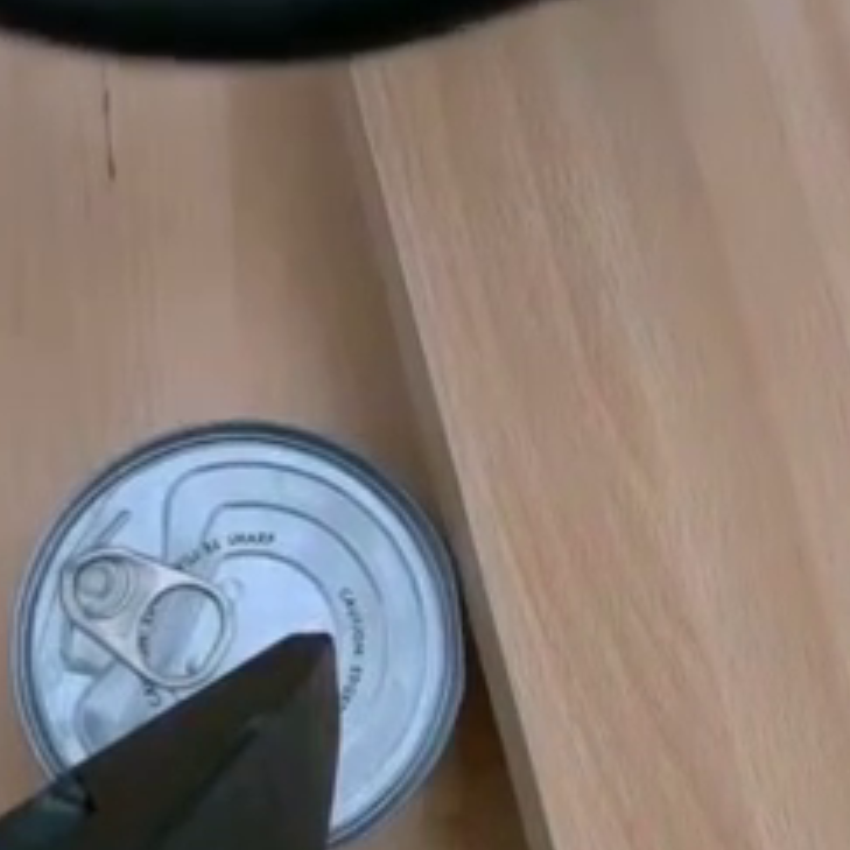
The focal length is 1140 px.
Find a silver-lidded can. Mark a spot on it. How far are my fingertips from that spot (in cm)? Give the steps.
Where the fingertips would meet: at (614, 685), depth ≈ 10.9 cm
Silver-lidded can: at (243, 540), depth ≈ 22.3 cm
Ahead = object depth − fingertip depth = 22.3 − 10.9 = 11.4 cm
Right of the fingertips ≈ -6.2 cm
Down from the fingertips ≈ -0.9 cm
Straight-line distance = √(ahead² + right² + down²) = √(11.4² + (-6.2)² + (-0.9)²) = 13.0 cm
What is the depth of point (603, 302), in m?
0.25
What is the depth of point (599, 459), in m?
0.24
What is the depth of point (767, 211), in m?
0.27
